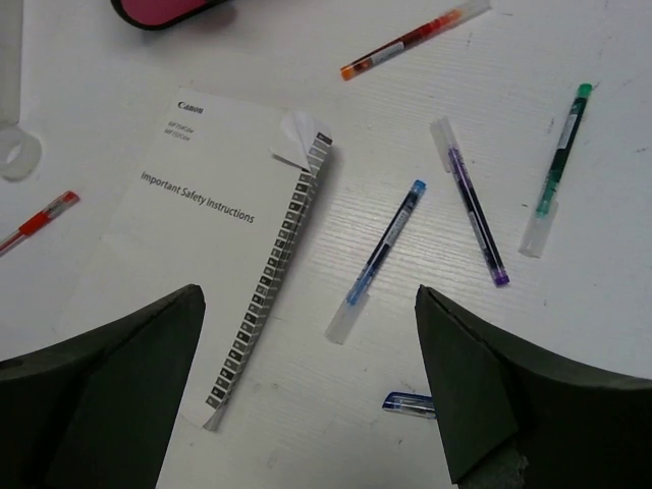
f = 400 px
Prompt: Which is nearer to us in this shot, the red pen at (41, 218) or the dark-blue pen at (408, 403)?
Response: The dark-blue pen

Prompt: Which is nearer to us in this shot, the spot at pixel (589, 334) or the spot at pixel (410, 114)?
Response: The spot at pixel (589, 334)

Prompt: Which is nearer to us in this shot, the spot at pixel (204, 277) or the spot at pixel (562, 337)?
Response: The spot at pixel (562, 337)

